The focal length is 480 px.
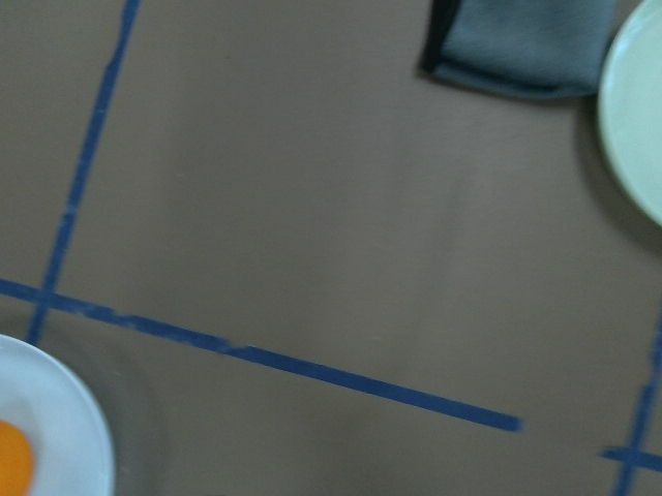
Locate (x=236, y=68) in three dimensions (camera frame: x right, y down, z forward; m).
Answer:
(-0.067, -0.125, 0.336)

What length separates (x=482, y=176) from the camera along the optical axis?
0.330 m

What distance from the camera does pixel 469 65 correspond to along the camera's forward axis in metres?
0.340

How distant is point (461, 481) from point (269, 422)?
5.25 inches

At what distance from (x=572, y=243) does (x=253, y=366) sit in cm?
23.2

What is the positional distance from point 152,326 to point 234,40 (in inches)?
8.21

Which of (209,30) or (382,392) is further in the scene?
(209,30)

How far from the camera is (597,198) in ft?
1.086

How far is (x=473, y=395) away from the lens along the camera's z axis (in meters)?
0.320

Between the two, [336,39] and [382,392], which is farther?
[336,39]

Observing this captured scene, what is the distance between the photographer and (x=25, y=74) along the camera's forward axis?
1.097ft

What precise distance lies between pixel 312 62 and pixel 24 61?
0.203 metres

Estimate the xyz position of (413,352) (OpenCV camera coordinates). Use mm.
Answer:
(54, 72, 322)

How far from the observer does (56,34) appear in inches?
13.24

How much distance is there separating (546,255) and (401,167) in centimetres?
11.5

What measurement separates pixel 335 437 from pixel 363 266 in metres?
0.116

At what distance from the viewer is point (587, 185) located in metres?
0.332

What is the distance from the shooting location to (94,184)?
33.0cm

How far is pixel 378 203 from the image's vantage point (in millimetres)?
333

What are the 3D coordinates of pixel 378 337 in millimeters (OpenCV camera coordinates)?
(31, 61, 323)
